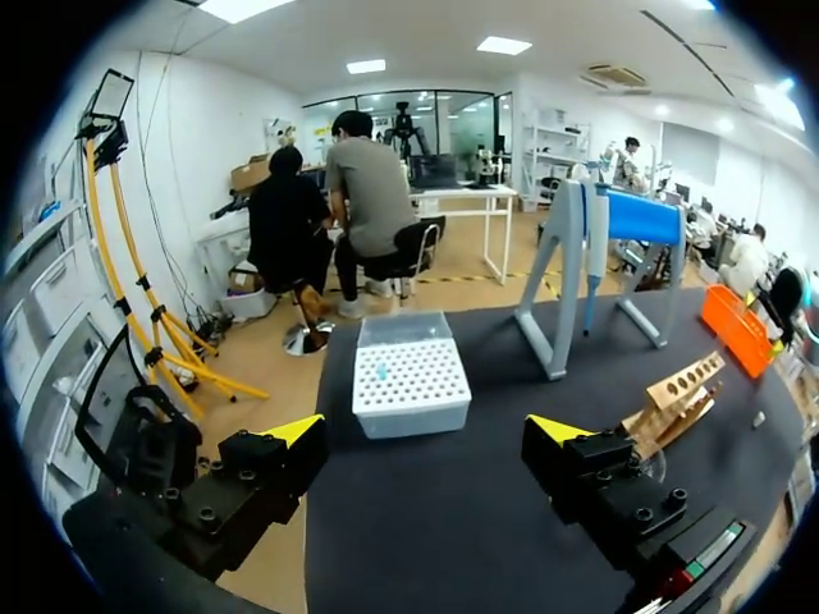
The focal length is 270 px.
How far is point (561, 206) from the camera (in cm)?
29.7
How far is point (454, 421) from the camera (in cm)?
30.8
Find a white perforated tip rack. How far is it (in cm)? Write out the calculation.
Location: (411, 389)
Edge pixels: (353, 395), (467, 382)
Apparent size = sqrt((467 - 353)**2 + (395 - 382)**2) = 115 px
Actual size ~ 13.1 cm
Depth = focal length * actual size / apparent size = 270 * 13.1 / 115 = 30.8 cm
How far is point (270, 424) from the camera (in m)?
1.134
